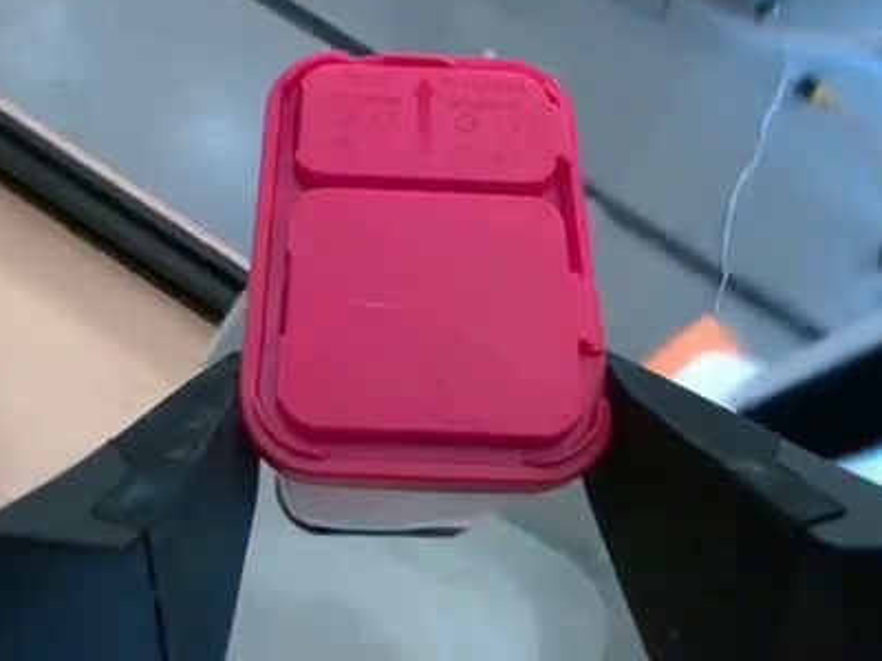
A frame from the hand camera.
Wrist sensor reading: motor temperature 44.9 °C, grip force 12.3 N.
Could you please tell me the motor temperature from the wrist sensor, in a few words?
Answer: It is 44.9 °C.
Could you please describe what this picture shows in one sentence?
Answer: A container with a pinkish-red plastic lid is held between two dark gripper fingers, with a blurry grey floor in the background.
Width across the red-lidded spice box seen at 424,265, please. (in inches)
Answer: 1.7
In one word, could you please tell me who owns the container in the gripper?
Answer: Unknown
